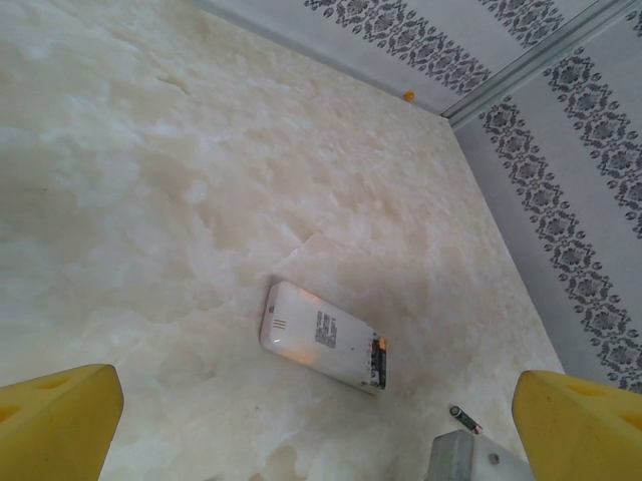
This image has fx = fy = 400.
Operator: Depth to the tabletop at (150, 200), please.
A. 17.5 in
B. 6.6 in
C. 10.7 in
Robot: C
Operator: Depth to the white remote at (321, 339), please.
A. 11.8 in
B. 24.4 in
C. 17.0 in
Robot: A
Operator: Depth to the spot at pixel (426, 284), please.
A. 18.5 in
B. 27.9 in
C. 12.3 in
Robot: A
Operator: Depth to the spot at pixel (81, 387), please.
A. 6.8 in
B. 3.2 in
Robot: B
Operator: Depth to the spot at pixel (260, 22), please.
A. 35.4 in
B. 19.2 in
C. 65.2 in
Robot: B
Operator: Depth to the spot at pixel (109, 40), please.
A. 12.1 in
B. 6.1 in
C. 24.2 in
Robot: A
